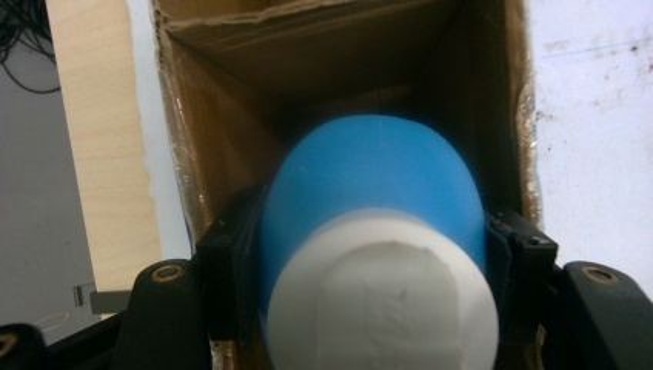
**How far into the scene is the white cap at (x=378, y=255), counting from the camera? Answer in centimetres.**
About 5.6 centimetres.

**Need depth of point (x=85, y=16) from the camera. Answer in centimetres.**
29.0 centimetres.

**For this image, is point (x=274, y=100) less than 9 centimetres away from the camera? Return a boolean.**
false

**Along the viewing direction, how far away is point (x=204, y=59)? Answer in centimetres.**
Roughly 11.4 centimetres.

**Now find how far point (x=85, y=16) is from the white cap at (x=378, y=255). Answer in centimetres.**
35.8 centimetres or so.

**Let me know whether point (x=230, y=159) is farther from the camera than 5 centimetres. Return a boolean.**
true

